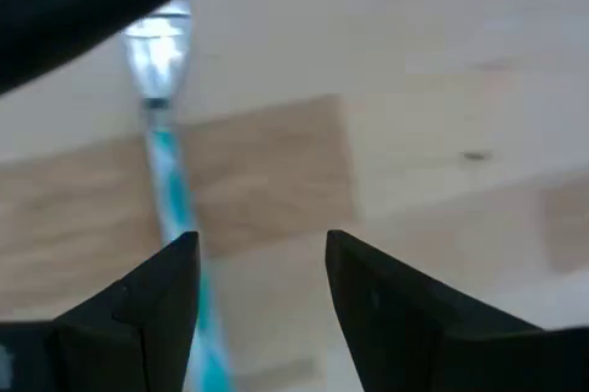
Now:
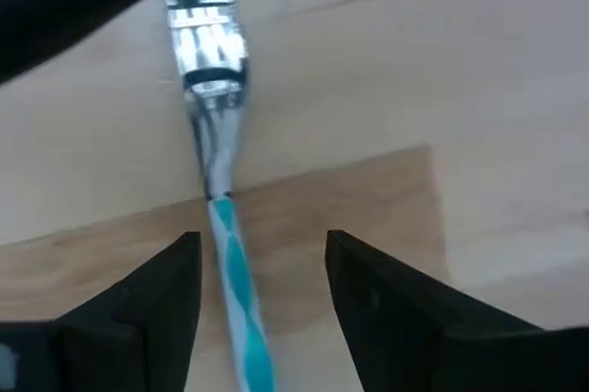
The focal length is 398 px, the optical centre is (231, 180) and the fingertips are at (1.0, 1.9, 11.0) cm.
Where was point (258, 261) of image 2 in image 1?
[195, 193]
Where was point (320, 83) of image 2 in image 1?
[244, 36]
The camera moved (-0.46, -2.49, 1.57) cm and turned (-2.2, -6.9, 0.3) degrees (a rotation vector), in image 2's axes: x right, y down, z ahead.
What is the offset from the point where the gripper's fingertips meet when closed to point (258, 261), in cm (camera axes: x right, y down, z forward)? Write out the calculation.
In image 1: (195, 193)
Lens distortion: small
With the camera's turn undone = (195, 193) rotated by (2.2, 6.9, -0.3) degrees = (243, 178)
Disparity in y = 178 - 261 = -83 px
Pixels from centre = 178 - 180 = -2 px
Depth = (focal length * move down - pixels from centre * move ahead) / disparity = (398 * (-2.49) - (-2) * 1.57) / (-83) = (-991.02 - (-3.14)) / (-83) = -987.88 / (-83) = 11.9 cm
Right of the camera = (x - centre x) * depth / focal length = (258 - 231) * 11.9 / 398 = 0.8 cm
Down from the camera = (y - centre y) * depth / focal length = (261 - 180) * 11.9 / 398 = 2.4 cm
From the fingertips = (right, down, depth) - fingertips = (0.8, 2.4, 11.9) - (1.0, 1.9, 11.0) = (-0.2, 0.5, 0.9) cm
Is that point where the fingertips would close? maybe
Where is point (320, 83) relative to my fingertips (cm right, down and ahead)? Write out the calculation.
In image 1: (244, 36)
Lens distortion: small
With the camera's turn undone = (244, 36) rotated by (2.2, 6.9, -0.3) degrees = (292, 17)
Disparity in y = 17 - 83 = -66 px
Pixels from centre = 17 - 180 = -163 px
Depth = (focal length * move down - pixels from centre * move ahead) / disparity = (398 * (-2.49) - (-163) * 1.57) / (-66) = (-991.02 - (-255.91)) / (-66) = -735.11 / (-66) = 11.1 cm
Right of the camera = (x - centre x) * depth / focal length = (320 - 231) * 11.1 / 398 = 2.5 cm
Down from the camera = (y - centre y) * depth / focal length = (83 - 180) * 11.1 / 398 = -2.7 cm
From the fingertips = (right, down, depth) - fingertips = (2.5, -2.7, 11.1) - (1.0, 1.9, 11.0) = (1.5, -4.6, 0.1) cm
Is that point where the fingertips would close? no
